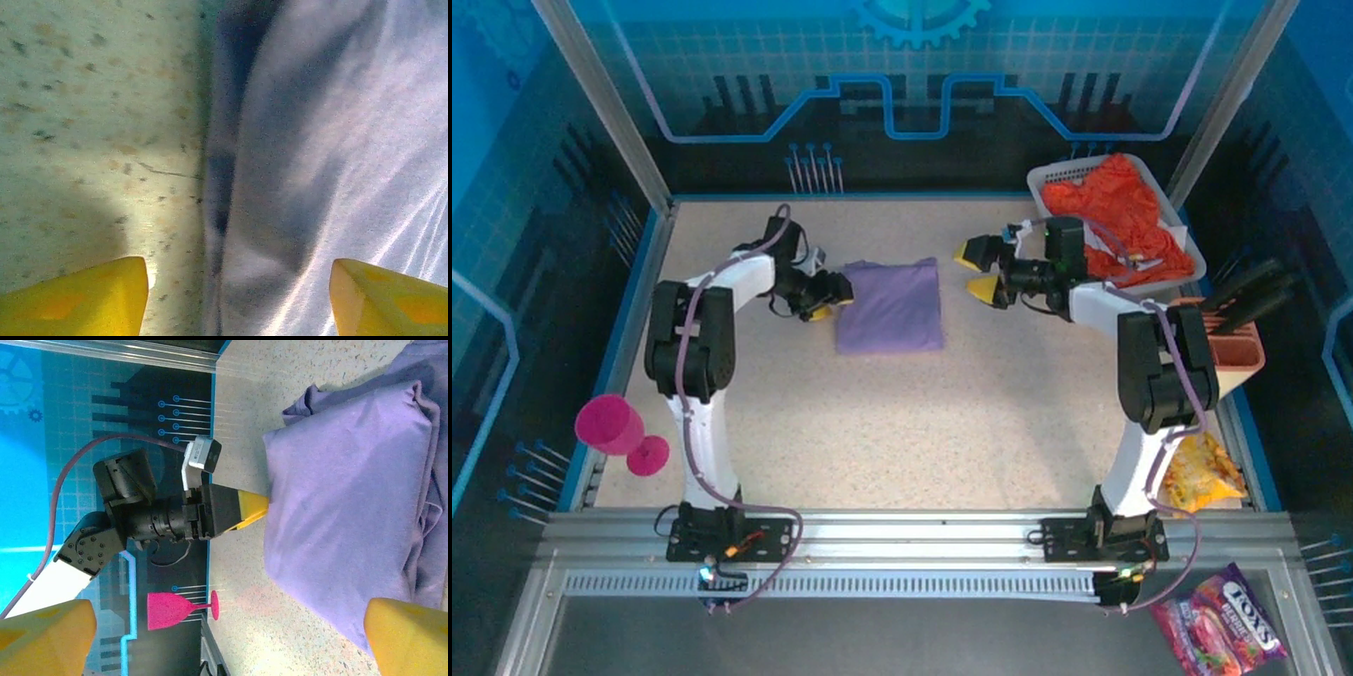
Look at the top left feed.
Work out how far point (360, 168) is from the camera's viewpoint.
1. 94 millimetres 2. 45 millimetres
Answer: 1. 94 millimetres
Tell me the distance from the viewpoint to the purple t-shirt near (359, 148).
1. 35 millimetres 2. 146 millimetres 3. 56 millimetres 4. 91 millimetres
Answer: 4. 91 millimetres
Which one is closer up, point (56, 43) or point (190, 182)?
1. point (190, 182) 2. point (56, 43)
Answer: 2. point (56, 43)
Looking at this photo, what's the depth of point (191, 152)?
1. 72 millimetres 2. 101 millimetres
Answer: 2. 101 millimetres
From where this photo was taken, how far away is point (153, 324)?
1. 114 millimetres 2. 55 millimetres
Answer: 1. 114 millimetres
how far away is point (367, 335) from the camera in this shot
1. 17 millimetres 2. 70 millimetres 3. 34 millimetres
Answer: 2. 70 millimetres
